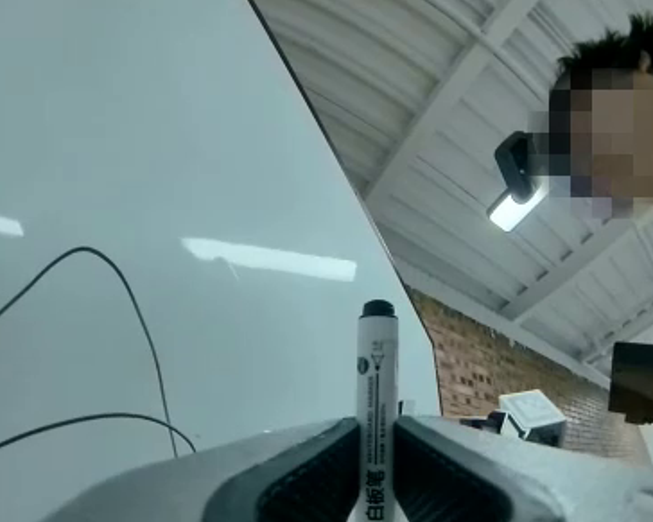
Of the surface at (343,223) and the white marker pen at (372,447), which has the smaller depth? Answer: The white marker pen at (372,447)
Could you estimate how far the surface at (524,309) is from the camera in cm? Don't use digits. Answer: One hundred eighty-six centimetres
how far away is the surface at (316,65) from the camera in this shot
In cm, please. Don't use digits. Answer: One hundred thirty-six centimetres
